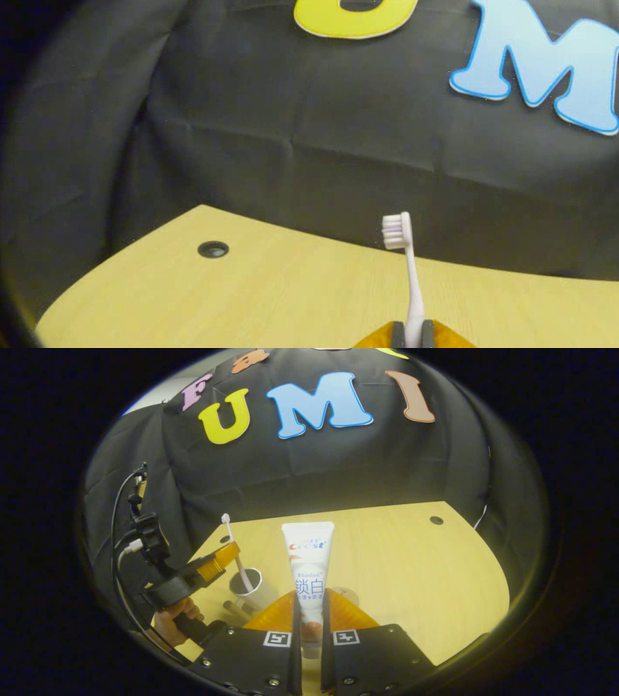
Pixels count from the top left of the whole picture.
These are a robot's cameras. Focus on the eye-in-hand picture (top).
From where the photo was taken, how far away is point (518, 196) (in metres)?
0.434

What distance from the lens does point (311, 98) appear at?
555mm

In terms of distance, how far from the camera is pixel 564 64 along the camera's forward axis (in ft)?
1.142

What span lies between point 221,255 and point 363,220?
0.959 ft

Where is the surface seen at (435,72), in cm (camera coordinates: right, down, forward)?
(22.2, -23.0, 46.3)

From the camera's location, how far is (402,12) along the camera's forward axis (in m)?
0.463

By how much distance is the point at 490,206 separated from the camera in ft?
1.500

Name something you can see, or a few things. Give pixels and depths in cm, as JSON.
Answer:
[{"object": "white toothbrush", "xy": [415, 308], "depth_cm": 11.6}]

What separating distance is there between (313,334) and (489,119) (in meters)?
0.505

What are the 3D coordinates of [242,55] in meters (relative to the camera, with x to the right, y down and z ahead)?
(-0.180, -0.312, 0.597)

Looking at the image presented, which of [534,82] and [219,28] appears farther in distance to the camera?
[219,28]

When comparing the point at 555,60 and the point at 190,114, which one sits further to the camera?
the point at 190,114

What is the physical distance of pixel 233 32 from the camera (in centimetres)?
60.0

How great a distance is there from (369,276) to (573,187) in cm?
48.3

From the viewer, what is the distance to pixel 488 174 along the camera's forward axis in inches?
17.80

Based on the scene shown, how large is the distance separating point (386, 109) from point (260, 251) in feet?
1.240

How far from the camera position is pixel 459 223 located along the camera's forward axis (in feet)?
1.584

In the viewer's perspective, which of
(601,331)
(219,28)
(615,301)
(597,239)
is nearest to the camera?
(601,331)
